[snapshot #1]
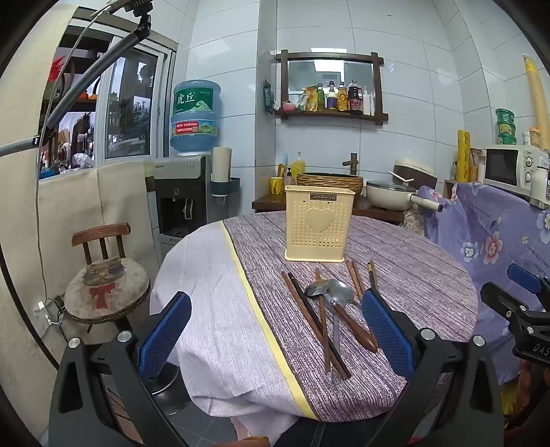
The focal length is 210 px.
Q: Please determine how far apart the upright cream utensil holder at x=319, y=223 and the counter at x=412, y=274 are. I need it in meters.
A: Around 0.238 meters.
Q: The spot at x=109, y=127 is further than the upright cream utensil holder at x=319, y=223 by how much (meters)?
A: Around 0.264 meters.
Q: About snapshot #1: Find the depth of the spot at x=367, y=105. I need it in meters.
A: Around 1.099 meters.
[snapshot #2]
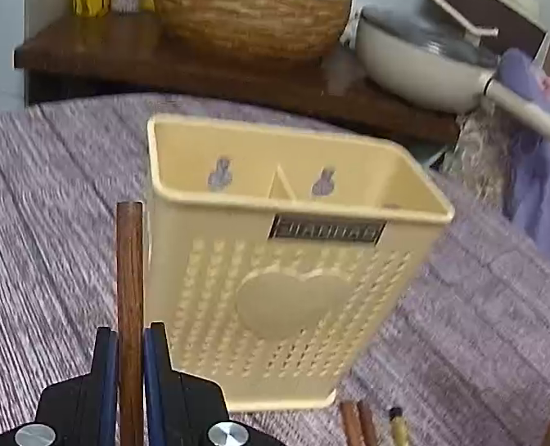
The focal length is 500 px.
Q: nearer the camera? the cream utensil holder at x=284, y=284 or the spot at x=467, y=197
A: The cream utensil holder at x=284, y=284.
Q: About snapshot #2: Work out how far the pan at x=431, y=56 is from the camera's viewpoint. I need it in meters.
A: Around 0.785 meters.
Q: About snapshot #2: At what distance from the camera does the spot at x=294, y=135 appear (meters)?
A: Around 0.262 meters.
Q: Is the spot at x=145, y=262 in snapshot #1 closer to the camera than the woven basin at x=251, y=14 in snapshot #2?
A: No.
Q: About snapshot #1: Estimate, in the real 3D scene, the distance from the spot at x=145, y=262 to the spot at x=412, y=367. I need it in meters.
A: Around 1.186 meters.
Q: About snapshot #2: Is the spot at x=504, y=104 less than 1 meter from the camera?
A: Yes.
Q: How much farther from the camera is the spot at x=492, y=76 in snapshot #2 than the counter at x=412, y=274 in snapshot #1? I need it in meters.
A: 0.436 meters.
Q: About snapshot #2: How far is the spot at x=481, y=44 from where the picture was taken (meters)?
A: Around 0.895 meters.
